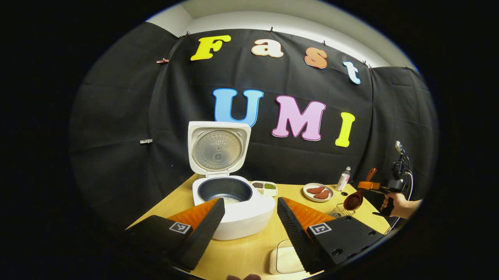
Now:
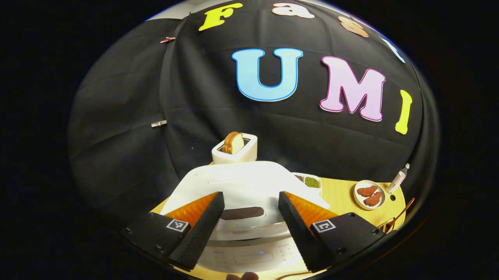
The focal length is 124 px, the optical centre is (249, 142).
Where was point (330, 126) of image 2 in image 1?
[279, 146]
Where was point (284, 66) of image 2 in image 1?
[248, 104]
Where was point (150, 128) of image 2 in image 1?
[139, 144]
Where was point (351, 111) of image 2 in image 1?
[295, 135]
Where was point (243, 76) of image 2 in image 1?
[219, 111]
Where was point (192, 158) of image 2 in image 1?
[171, 174]
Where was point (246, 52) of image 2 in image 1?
[224, 91]
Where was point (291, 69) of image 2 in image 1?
[253, 107]
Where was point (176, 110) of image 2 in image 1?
[161, 131]
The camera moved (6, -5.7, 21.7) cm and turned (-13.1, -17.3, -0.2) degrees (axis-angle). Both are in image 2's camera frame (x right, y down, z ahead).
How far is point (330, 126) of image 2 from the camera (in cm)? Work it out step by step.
Match in image 1: (279, 146)
Lens distortion: too large to triangulate
Depth by eye ≈ 45.7 cm
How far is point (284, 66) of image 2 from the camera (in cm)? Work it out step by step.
Match in image 1: (248, 104)
Lens distortion: too large to triangulate
Depth by eye ≈ 41.6 cm
